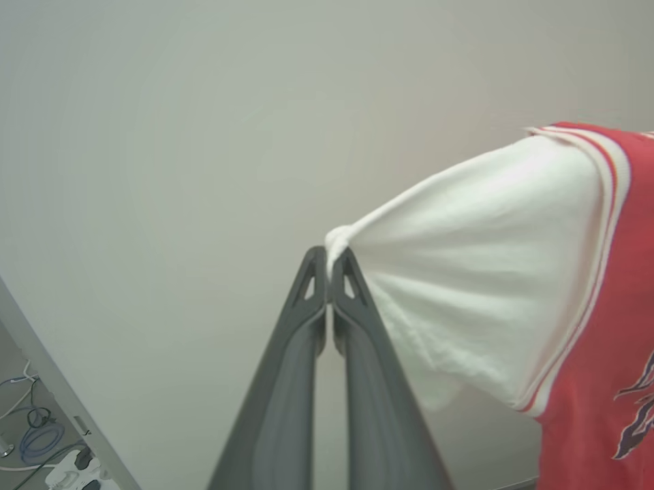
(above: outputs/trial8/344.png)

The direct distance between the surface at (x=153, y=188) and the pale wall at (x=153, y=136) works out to 43 mm.
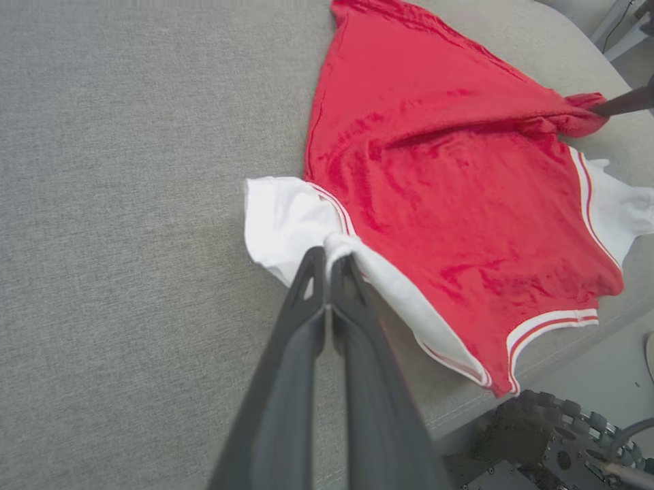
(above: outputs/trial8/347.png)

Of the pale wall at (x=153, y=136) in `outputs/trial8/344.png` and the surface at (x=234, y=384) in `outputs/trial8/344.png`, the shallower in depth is the pale wall at (x=153, y=136) in `outputs/trial8/344.png`.
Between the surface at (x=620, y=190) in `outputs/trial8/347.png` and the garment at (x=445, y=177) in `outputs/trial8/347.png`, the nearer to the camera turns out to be the garment at (x=445, y=177) in `outputs/trial8/347.png`.
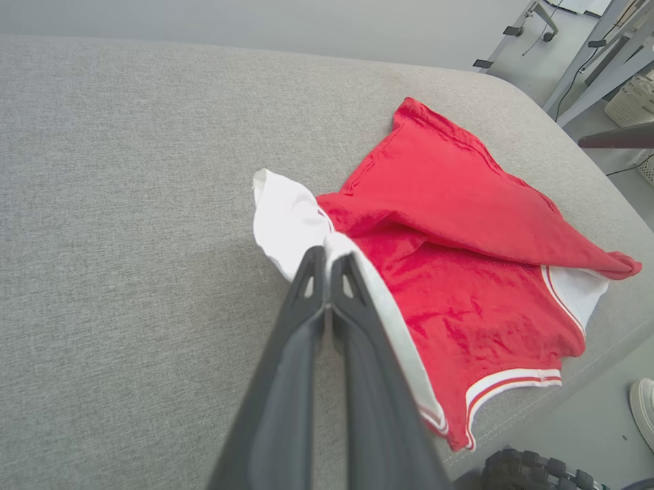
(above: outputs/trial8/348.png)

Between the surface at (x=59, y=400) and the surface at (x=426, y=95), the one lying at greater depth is the surface at (x=426, y=95).
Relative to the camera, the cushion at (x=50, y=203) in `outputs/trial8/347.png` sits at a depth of 192 mm.
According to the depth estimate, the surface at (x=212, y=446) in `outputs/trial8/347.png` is 188 mm from the camera.
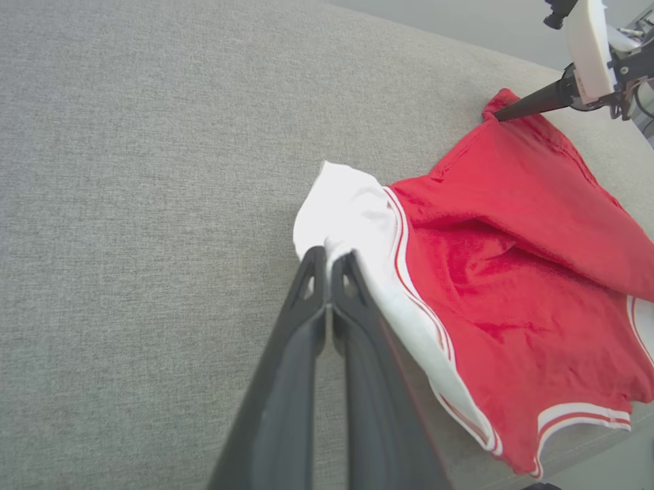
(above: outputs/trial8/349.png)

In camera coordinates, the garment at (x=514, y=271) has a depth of 272 mm.
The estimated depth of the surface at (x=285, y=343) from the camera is 71 mm.
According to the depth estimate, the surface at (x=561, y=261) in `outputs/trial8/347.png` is 300 mm from the camera.
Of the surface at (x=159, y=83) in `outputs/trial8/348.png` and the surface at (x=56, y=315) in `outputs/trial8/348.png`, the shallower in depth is the surface at (x=56, y=315) in `outputs/trial8/348.png`.
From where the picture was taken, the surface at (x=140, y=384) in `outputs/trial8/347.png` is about 183 mm away.
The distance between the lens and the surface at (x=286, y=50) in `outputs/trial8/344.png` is 237 mm.
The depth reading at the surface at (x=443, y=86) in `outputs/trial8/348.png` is 529 mm.
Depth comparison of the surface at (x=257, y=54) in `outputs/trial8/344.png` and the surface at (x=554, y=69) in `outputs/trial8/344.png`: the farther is the surface at (x=554, y=69) in `outputs/trial8/344.png`.
